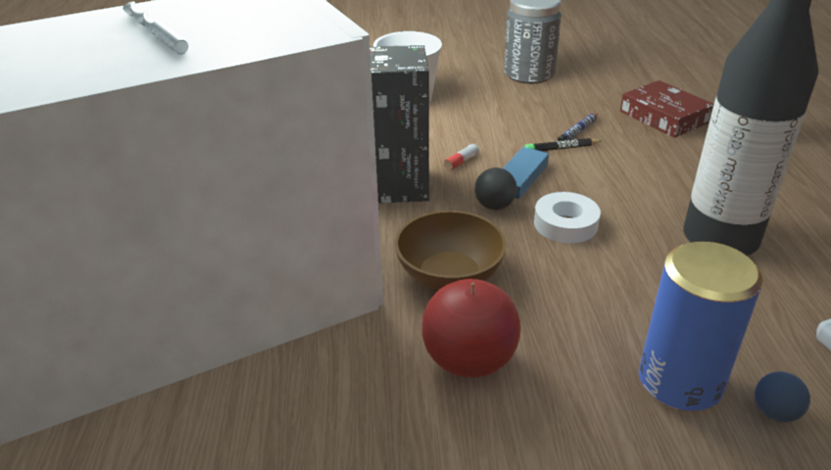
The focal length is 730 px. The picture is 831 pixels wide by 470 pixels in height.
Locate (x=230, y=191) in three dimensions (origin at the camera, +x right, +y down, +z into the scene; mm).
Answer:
(-134, -32, 528)

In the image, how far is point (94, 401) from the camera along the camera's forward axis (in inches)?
22.46

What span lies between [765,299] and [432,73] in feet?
1.652

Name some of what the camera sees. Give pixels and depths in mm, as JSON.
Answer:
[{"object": "pencil", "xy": [562, 144], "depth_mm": 891}]

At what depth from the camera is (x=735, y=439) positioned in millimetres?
545

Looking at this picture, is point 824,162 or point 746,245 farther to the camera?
point 824,162

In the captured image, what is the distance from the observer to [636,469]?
0.525 metres

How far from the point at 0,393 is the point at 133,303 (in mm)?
112

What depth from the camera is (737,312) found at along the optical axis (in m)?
0.502

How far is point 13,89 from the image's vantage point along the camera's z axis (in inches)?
17.86

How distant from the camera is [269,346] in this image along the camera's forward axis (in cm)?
62.7

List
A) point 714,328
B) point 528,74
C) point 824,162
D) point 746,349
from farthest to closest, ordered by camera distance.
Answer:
point 528,74
point 824,162
point 746,349
point 714,328

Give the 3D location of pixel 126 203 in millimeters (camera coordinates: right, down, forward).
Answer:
(-197, -22, 495)

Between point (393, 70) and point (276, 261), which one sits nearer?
point (276, 261)

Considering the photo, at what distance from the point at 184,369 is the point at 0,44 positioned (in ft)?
0.915

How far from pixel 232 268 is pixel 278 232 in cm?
4.5

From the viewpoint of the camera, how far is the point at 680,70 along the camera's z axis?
1.078 m

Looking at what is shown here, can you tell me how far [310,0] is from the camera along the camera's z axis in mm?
579
